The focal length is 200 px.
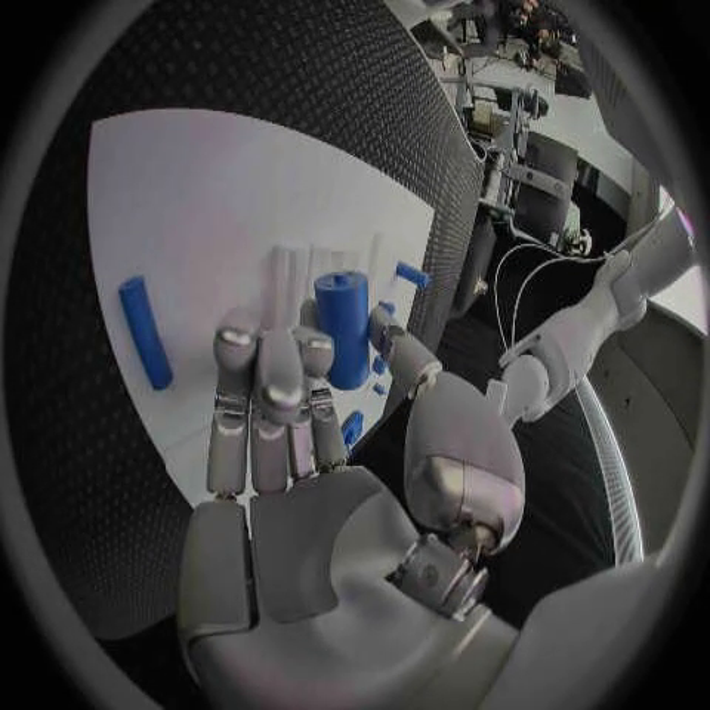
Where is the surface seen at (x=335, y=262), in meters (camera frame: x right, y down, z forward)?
(-0.013, -0.065, 0.169)

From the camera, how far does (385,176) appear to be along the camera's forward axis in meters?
0.171

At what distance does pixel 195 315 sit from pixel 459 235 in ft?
1.853

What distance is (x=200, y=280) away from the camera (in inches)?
3.69

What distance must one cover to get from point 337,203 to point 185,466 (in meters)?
0.216

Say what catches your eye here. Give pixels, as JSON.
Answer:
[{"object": "blue rod", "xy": [145, 333]}]

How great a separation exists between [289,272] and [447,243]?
0.397 meters

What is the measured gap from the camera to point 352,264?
186 millimetres

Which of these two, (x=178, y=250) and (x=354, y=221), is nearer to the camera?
(x=178, y=250)

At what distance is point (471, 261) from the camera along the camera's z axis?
1147 millimetres

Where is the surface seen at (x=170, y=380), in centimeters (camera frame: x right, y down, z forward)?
(-10.2, 1.2, 8.6)

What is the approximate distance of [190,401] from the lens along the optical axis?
11.2 centimetres

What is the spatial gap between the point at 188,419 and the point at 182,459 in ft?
0.109

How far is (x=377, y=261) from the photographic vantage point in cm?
21.3

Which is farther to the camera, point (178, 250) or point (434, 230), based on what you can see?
point (434, 230)

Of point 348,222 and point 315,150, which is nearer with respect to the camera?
point 315,150

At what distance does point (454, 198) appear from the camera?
13.22 inches

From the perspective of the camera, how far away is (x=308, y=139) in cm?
10.5
